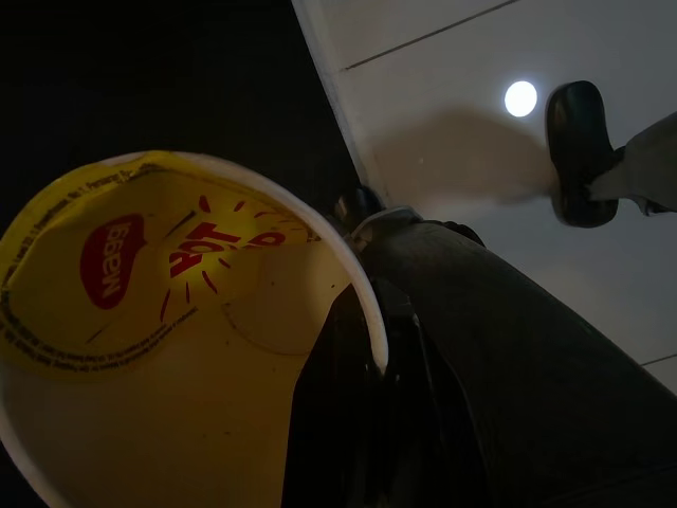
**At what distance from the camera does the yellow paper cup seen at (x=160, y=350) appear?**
~0.123 meters

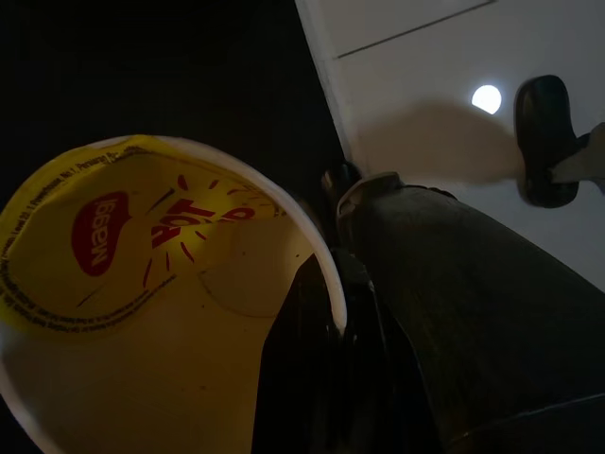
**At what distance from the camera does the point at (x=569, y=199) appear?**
~0.570 meters

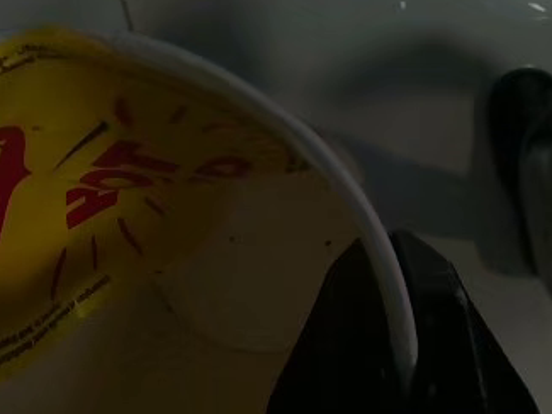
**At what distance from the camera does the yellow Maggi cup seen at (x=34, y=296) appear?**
~0.114 meters

